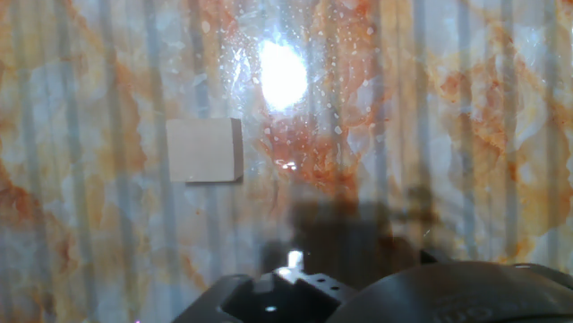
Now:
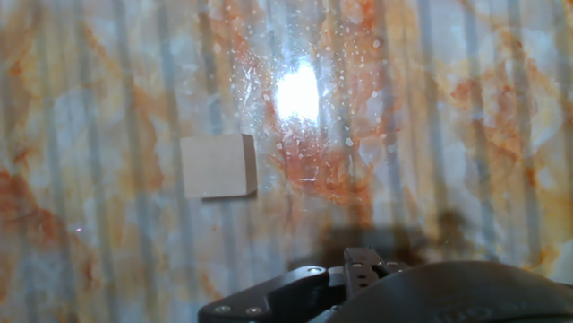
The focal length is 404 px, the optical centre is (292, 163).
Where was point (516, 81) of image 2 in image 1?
[504, 76]
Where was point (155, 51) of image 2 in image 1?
[140, 26]
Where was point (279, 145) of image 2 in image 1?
[267, 130]
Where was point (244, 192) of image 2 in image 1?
[232, 178]
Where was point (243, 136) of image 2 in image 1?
[232, 121]
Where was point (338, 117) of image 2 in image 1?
[328, 105]
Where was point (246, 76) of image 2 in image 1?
[235, 57]
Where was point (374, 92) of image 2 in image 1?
[365, 81]
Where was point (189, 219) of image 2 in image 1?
[172, 202]
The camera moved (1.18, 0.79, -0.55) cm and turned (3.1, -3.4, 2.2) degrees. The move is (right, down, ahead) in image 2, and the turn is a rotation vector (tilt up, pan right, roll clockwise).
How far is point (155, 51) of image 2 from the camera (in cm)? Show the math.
Match in image 1: (140, 26)
Lens distortion: small
Corrected for the turn = (140, 26) rotated by (-3.1, 3.4, -2.2) degrees = (164, 58)
Disparity in x = 164 − 155 = 9 px, too small to triangulate
Depth by eye ≈ 43.2 cm
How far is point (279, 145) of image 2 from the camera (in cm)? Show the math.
Match in image 1: (267, 130)
Lens distortion: small
Corrected for the turn = (267, 130) rotated by (-3.1, 3.4, -2.2) degrees = (290, 152)
Disparity in x = 290 − 279 = 11 px
Pixels from centre = 290 − 292 = -2 px
Depth = (focal length × move right − pixels from centre × move ahead) / disparity = (404 × 1.18 − (-2) × (-0.55)) / 11 = (476.72 − 1.1) / 11 = 475.62 / 11 = 43.2 cm
